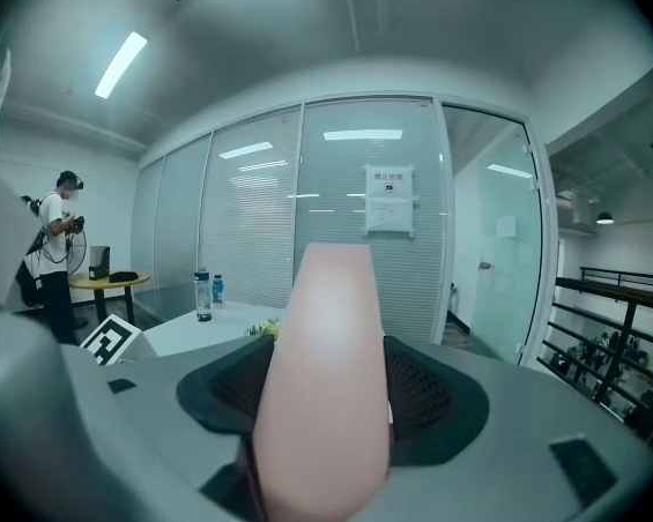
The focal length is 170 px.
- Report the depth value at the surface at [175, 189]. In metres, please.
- 1.64 m from the camera.
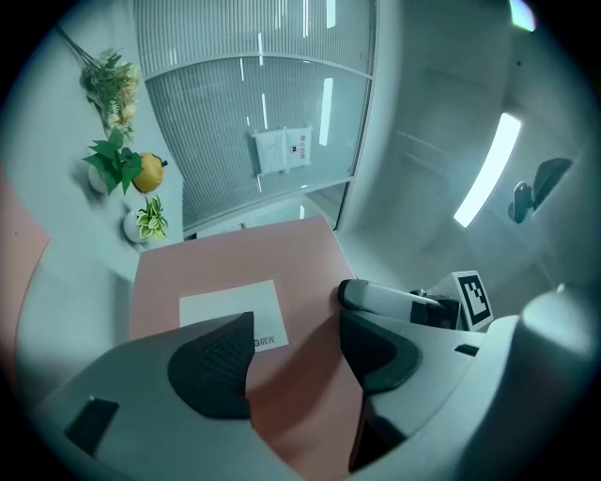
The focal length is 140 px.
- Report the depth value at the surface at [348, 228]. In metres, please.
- 2.43 m from the camera.
